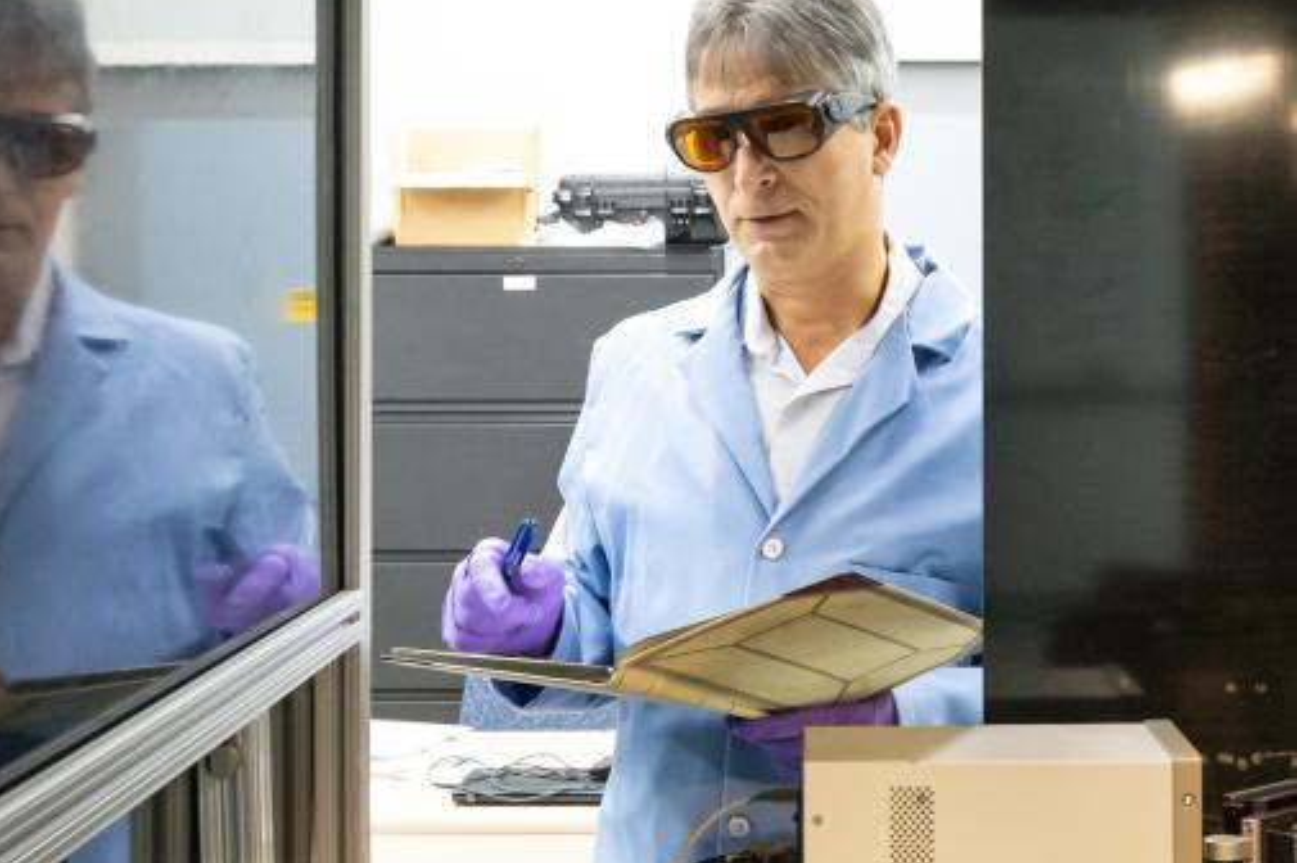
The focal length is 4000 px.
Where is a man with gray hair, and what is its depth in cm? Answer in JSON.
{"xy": [753, 445], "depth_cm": 308.3}
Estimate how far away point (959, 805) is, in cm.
258.3
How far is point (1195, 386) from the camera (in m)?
2.83
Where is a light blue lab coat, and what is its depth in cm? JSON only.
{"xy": [753, 548], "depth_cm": 306.4}
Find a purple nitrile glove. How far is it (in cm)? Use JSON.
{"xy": [802, 720], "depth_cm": 283.3}
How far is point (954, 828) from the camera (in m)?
2.59
